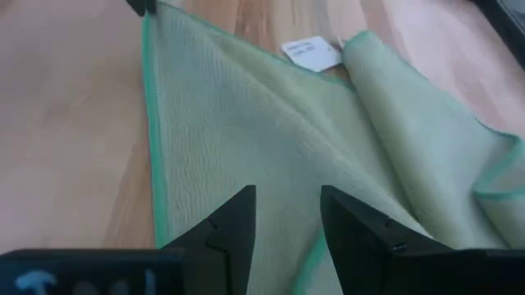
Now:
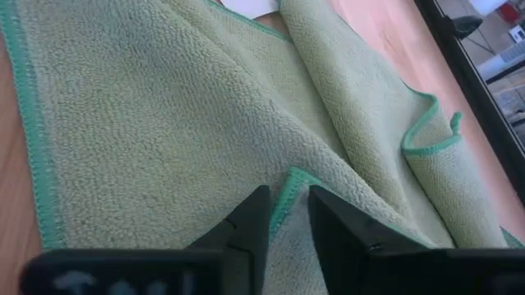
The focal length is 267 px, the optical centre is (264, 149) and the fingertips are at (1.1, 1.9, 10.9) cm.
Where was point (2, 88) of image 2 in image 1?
[142, 136]
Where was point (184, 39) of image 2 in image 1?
[259, 97]
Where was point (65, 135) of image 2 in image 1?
[174, 169]
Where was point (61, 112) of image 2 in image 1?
[172, 152]
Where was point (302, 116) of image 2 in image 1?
[361, 159]
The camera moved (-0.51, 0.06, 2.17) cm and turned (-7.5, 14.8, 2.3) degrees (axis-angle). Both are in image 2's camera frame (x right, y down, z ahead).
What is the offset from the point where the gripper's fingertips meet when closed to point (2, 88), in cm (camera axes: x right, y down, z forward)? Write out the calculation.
Same point in image 1: (142, 136)
Lens distortion: small
With the camera's turn undone = (142, 136) rotated by (7.5, -14.8, -2.3) degrees = (41, 102)
Disparity in x = 41 - 2 = 39 px
Pixels from centre = 41 - 264 = -223 px
Depth = (focal length * move right - pixels from centre * move ahead) / disparity = (267 * (-0.51) - (-223) * 2.17) / 39 = (-136.17 - (-483.91)) / 39 = 347.74 / 39 = 8.9 cm
Right of the camera = (x - centre x) * depth / focal length = (2 - 264) * 8.9 / 267 = -8.7 cm
Down from the camera = (y - centre y) * depth / focal length = (88 - 149) * 8.9 / 267 = -2.0 cm
Offset = (right, down, depth) - fingertips = (-8.7, -2.0, 8.9) - (1.1, 1.9, 10.9) = (-9.8, -3.9, -2.0) cm
Would closing now pinch that exact spot? no
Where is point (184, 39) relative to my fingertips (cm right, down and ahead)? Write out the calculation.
Same point in image 1: (259, 97)
Lens distortion: small
With the camera's turn undone = (259, 97) rotated by (7.5, -14.8, -2.3) degrees = (183, 58)
Disparity in y = 58 - 39 = 19 px
Pixels from centre = 58 - 149 = -91 px
Depth = (focal length * move down - pixels from centre * move ahead) / disparity = (267 * 0.06 - (-91) * 2.17) / 19 = (16.02 - (-197.47)) / 19 = 213.49 / 19 = 11.2 cm
Right of the camera = (x - centre x) * depth / focal length = (184 - 264) * 11.2 / 267 = -3.4 cm
Down from the camera = (y - centre y) * depth / focal length = (39 - 149) * 11.2 / 267 = -4.6 cm
Offset = (right, down, depth) - fingertips = (-3.4, -4.6, 11.2) - (1.1, 1.9, 10.9) = (-4.5, -6.5, 0.3) cm
Would closing now pinch that exact spot? no
